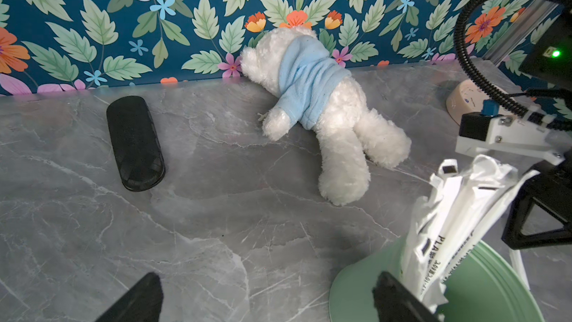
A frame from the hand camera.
Prompt: Depth to the blue shirt seen at column 311, row 73, please.
Response: The distance from the camera to the blue shirt seen at column 311, row 73 comes out to 36.6cm.

Prompt: Is the blue shirt seen at column 311, row 73 located at the right of the gripper, in this picture? (Y/N)
Response: Y

Prompt: How far do the arm's fingertips sit from the white plush bear seen at column 323, row 96?
Response: Measured at the fingertips, my distance to the white plush bear seen at column 323, row 96 is 29.6cm.

Prompt: sideways move needed to align with the black oblong case seen at column 137, row 150?
Response: The side-to-side move that centers the gripper on the black oblong case seen at column 137, row 150 is 19.3cm to the left.

Prompt: Up-down offset from the TCP line to the blue shirt seen at column 311, row 73, per the wrist camera?
Response: In tool coordinates, the vertical delta from the gripper's pointing axis to the blue shirt seen at column 311, row 73 is 1.7cm up.

